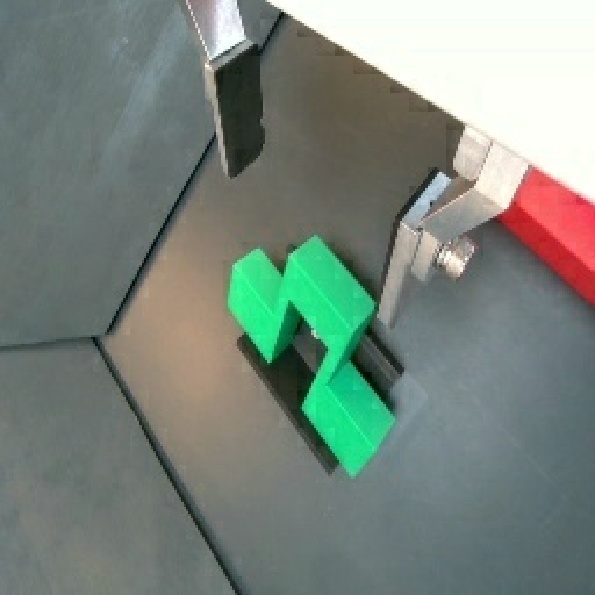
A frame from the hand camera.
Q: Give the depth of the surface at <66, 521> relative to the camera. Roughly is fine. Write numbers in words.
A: fourteen inches
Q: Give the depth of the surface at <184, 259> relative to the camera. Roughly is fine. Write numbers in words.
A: sixteen inches
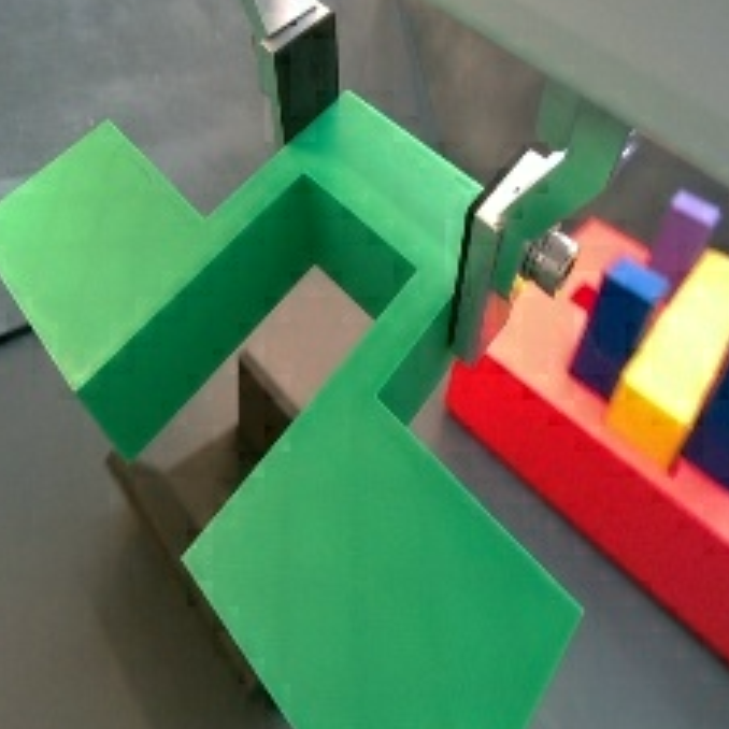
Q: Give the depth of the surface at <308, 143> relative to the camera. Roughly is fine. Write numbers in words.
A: six inches
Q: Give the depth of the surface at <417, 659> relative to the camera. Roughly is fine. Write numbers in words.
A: three inches
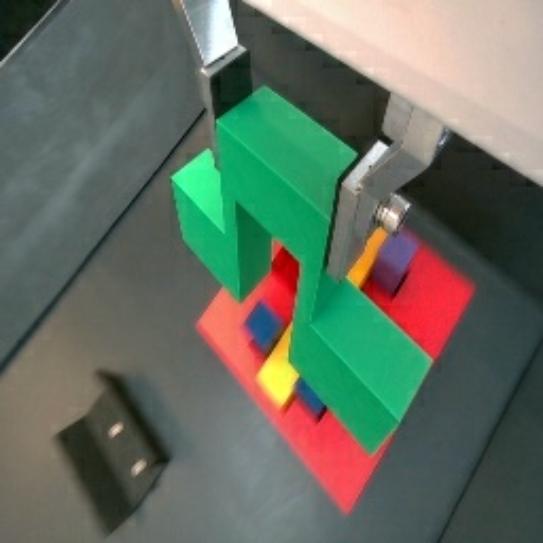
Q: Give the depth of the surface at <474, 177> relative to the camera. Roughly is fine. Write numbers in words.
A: fifteen inches
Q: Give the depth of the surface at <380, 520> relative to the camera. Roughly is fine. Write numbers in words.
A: fifteen inches
